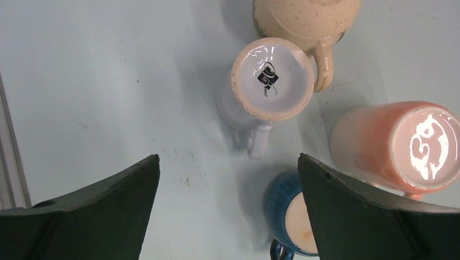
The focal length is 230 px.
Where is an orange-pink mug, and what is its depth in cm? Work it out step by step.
Position in the image: (395, 148)
Opposite edges: (395, 103), (395, 188)
Apparent size = 188 - 103 = 85 px
True size ~ 7.7 cm
Depth = focal length * true size / apparent size = 230 * 7.7 / 85 = 20.8 cm
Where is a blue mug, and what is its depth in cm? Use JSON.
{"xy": [283, 189], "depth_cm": 22.7}
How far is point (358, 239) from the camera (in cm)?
8.1
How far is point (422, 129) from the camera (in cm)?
19.7
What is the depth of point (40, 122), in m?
0.256
